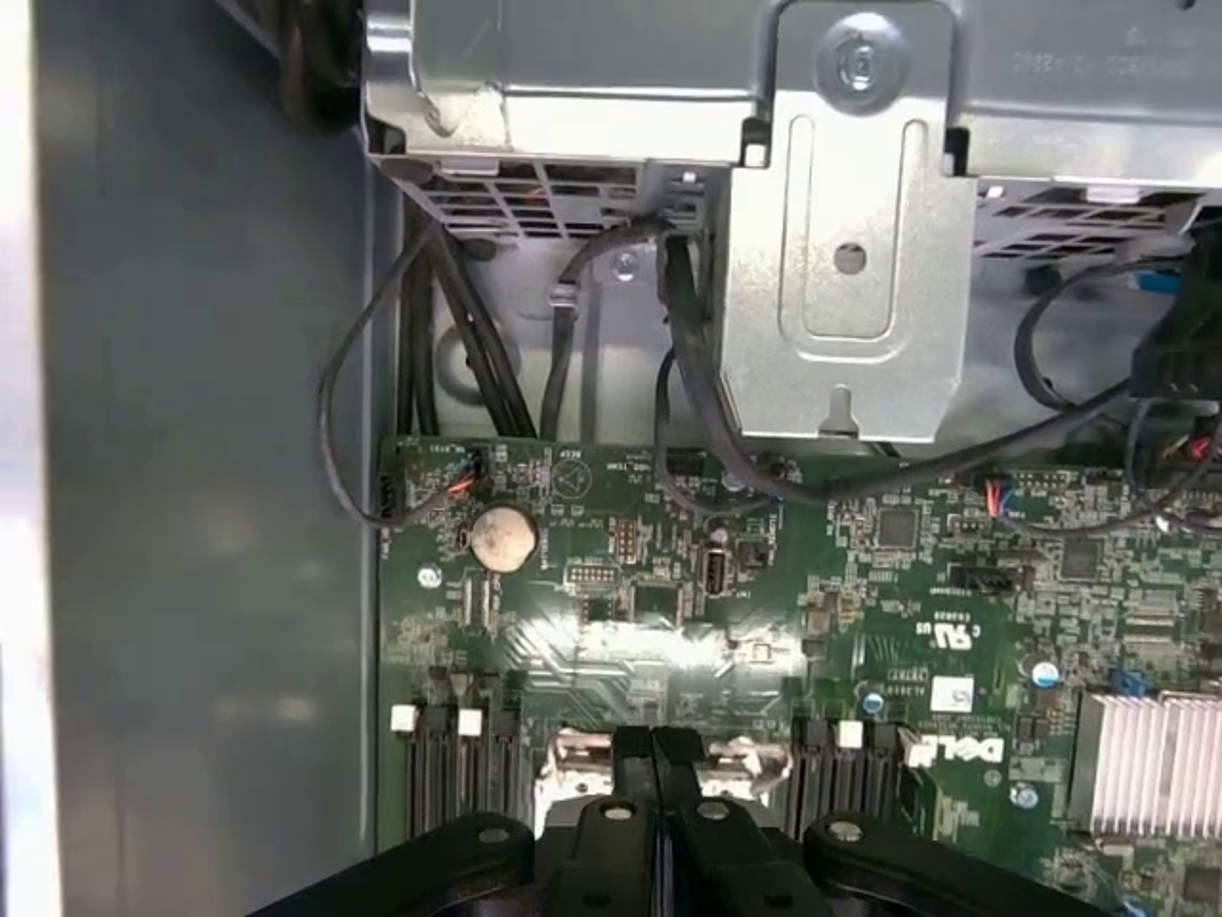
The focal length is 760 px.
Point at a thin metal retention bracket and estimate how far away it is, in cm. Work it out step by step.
Position in the image: (846, 258)
Edge pixels: (728, 215), (972, 223)
Span in the image = √((972 - 728)² + (223 - 215)²) = 244 px
True span ≈ 4.8 cm
Depth = focal length · true span / span in the image = 760 · 4.8 / 244 = 15.0 cm
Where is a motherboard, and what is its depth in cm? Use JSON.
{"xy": [898, 658], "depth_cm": 24.4}
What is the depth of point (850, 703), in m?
0.25
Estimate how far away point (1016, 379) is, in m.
0.25
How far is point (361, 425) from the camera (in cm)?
22.9
